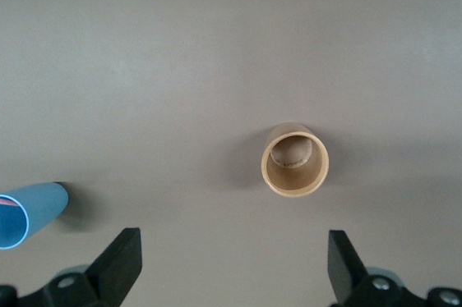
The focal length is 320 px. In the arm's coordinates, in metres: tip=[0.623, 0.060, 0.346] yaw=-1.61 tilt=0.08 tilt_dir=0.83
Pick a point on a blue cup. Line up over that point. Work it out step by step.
Blue cup: at (27, 214)
Going straight down, the gripper lands at: (263, 144)
Offset right in the image ≈ -0.323 m
Offset up in the image ≈ -0.085 m
Image right, in the arm's axes = (cos(yaw), sin(yaw)) = (cos(-1.61), sin(-1.61)) = (-0.039, -0.999)
Image up, in the arm's axes = (-sin(yaw), cos(yaw)) = (0.999, -0.039)
Move = offset right × image right + offset up × image up = -0.323 × (-0.039, -0.999) + (-0.085) × (0.999, -0.039) = (-0.072, 0.326) m
Target = tip + move = (0.623, 0.060) + (-0.072, 0.326) = (0.551, 0.386) m
Distance to move = √((-0.072)² + 0.326²) = 0.334 m
Lined up before the move (within 0.02 m)? 0.334 ≥ 0.02, so no
